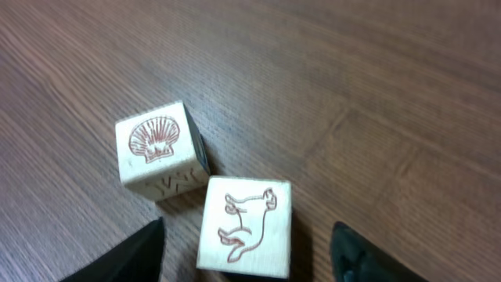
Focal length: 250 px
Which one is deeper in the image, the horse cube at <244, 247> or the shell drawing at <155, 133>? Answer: In this photo, of the shell drawing at <155, 133> and the horse cube at <244, 247>, the more distant one is the shell drawing.
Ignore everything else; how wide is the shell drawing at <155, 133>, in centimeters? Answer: For the shell drawing at <155, 133>, the width is 2.1 centimeters.
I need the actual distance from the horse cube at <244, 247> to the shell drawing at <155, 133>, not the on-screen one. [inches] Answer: The horse cube at <244, 247> and the shell drawing at <155, 133> sit about 2.2 inches from each other.
